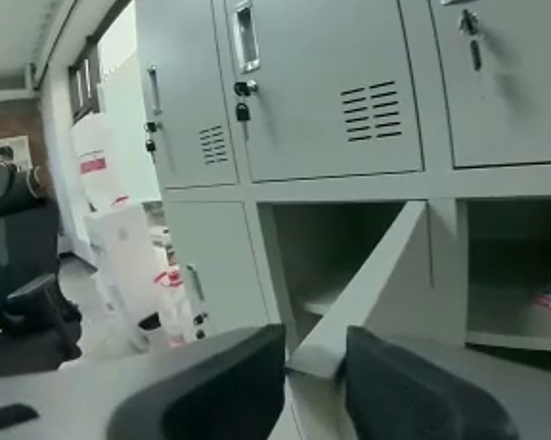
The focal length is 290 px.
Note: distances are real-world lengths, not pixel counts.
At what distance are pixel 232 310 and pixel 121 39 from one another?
2.822 m

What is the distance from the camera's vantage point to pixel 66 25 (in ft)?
7.379

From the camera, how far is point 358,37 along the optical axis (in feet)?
0.902

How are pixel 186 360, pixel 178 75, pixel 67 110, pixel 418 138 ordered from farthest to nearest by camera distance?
pixel 67 110 > pixel 178 75 > pixel 418 138 > pixel 186 360

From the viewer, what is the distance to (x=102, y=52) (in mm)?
2593

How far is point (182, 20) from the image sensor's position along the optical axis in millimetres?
458

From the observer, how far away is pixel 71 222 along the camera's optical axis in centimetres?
365.3

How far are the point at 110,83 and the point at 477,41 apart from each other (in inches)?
128.48

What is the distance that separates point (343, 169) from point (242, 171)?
0.183m

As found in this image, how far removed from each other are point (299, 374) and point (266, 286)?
401mm

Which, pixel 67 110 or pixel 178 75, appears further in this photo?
pixel 67 110

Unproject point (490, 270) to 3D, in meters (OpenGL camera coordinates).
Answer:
(0.399, -0.106, -0.455)

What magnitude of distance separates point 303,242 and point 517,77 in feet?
1.411

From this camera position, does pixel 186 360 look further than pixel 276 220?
No

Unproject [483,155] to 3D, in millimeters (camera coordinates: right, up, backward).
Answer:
(201, 59, -233)

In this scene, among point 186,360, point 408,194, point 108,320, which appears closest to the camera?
point 186,360

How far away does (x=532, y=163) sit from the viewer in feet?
0.672

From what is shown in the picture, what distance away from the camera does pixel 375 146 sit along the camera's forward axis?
0.304 m

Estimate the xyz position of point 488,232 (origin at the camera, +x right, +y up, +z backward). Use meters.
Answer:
(0.472, -0.039, -0.543)

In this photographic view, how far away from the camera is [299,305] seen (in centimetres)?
53.1

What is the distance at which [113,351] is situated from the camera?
177.9 cm

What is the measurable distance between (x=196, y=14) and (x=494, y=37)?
46.6cm

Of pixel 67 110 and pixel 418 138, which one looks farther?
pixel 67 110
